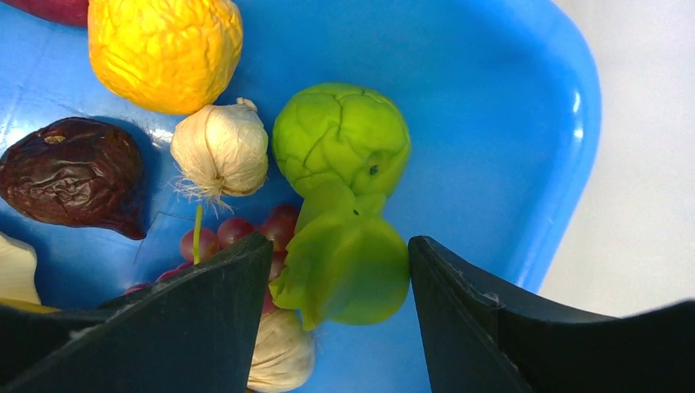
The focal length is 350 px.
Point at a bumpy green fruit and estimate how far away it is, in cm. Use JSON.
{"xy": [341, 137], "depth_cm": 15.2}
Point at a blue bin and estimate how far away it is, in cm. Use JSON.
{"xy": [481, 65], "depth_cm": 12.7}
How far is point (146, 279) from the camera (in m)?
0.189
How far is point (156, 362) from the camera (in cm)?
6.0
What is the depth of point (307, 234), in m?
0.129
